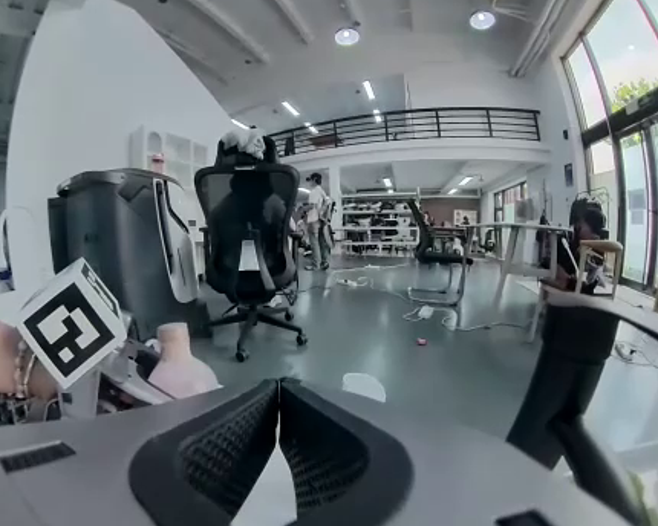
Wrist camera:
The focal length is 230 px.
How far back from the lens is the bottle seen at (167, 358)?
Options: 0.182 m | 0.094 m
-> 0.182 m
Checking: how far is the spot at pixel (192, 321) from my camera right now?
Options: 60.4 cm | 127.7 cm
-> 127.7 cm
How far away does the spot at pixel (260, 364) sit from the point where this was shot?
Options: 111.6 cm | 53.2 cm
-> 111.6 cm
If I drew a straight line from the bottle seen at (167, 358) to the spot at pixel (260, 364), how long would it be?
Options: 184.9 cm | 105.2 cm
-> 105.2 cm
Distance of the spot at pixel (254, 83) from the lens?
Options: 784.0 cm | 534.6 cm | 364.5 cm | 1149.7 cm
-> 534.6 cm
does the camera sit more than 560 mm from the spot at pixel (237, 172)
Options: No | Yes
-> Yes
